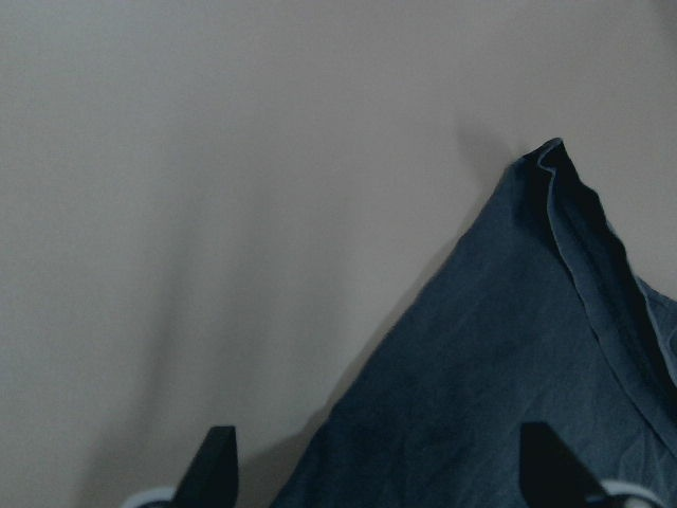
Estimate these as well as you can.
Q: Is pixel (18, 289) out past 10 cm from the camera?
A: Yep
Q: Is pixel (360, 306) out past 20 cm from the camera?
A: Yep
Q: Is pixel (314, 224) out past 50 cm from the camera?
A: Nope
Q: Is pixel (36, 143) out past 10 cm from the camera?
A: Yep
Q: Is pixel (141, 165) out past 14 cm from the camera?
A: Yep
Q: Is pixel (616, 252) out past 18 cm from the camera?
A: Yep
